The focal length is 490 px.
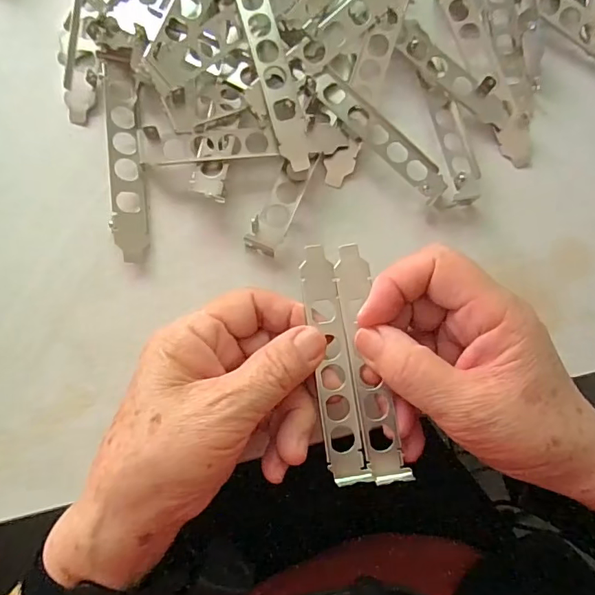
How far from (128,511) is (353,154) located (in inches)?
8.86

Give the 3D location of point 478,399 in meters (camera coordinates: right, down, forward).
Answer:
(0.081, 0.046, 0.211)

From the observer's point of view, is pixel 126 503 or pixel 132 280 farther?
pixel 132 280

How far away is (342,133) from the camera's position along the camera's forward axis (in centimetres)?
29.6

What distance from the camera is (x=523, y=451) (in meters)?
0.210

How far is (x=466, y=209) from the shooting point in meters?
0.298

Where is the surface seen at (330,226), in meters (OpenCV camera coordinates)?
(0.020, -0.042, 0.298)

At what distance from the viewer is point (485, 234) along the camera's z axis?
299 millimetres

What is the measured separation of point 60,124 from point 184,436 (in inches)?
8.13

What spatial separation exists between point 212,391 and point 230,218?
11.8 cm

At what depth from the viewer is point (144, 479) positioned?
201 millimetres

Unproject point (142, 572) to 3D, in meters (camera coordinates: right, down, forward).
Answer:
(-0.076, 0.135, 0.232)

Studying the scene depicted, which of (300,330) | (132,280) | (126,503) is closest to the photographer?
(126,503)

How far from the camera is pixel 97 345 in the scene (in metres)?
0.288

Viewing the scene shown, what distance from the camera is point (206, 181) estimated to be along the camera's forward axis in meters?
0.287

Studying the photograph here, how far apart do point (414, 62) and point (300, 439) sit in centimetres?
23.1

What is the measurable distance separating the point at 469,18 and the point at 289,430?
0.267 metres

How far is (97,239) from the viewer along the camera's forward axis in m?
0.294

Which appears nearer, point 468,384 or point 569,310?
point 468,384

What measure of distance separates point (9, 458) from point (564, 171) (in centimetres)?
37.4

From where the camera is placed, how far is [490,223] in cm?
30.0

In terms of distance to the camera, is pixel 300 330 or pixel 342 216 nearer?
pixel 300 330

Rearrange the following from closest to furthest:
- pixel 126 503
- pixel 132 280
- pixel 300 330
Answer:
pixel 126 503
pixel 300 330
pixel 132 280
